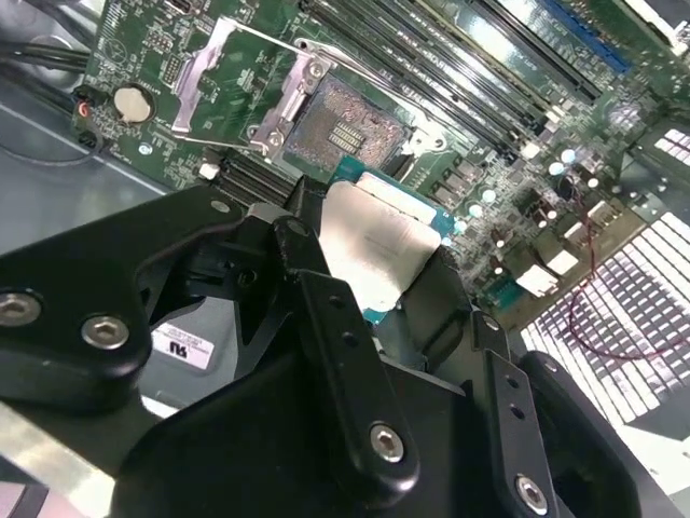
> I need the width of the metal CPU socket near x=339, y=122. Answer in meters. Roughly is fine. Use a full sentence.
The metal CPU socket near x=339, y=122 is approximately 0.06 metres in width.
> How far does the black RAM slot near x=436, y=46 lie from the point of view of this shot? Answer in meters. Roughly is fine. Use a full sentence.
Judging by eye, the black RAM slot near x=436, y=46 is 0.22 metres from the camera.
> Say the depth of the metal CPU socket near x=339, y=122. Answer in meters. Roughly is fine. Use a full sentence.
The range from the camera to the metal CPU socket near x=339, y=122 is 0.25 metres.
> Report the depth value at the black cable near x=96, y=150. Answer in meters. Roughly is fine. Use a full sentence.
The black cable near x=96, y=150 lies at roughly 0.26 metres from the camera.
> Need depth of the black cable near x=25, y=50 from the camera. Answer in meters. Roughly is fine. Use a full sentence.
The black cable near x=25, y=50 appears at a camera distance of 0.24 metres.
